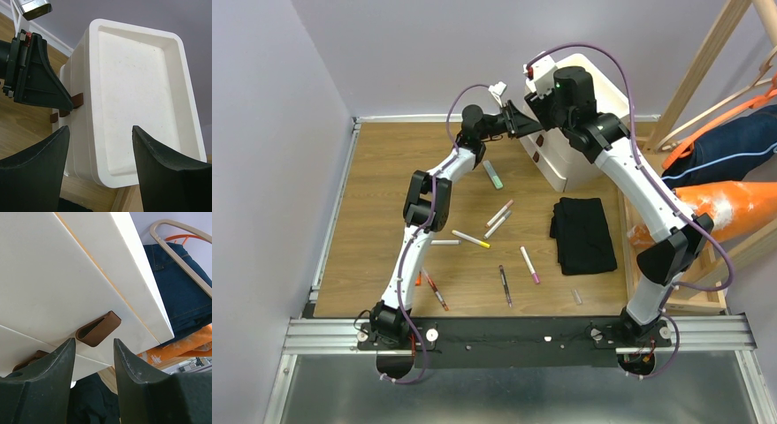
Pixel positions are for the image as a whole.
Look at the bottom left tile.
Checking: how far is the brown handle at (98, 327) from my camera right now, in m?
I'd estimate 0.137 meters.
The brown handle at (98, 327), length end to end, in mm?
About 35 millimeters, I think.
